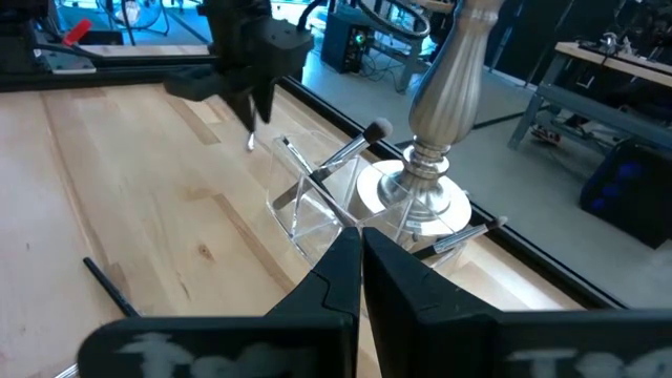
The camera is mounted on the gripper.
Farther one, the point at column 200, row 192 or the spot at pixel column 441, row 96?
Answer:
The point at column 200, row 192.
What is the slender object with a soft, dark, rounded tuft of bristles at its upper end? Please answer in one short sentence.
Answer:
It appears to be a makeup brush.
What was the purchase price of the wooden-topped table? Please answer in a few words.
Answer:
Cannot be determined from the photo.
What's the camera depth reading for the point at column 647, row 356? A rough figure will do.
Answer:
About 4 centimeters.
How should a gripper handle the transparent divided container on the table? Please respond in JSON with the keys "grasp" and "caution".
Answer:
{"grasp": "Hold it gently by one of its walls and keep it level.", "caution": "Avoid squeezing hard, as the clear walls may crack and the contents may spill."}
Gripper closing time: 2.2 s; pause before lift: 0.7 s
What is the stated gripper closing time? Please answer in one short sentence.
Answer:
The stated gripper closing time is 2.2 s.
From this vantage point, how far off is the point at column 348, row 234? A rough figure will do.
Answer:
About 10 centimeters.
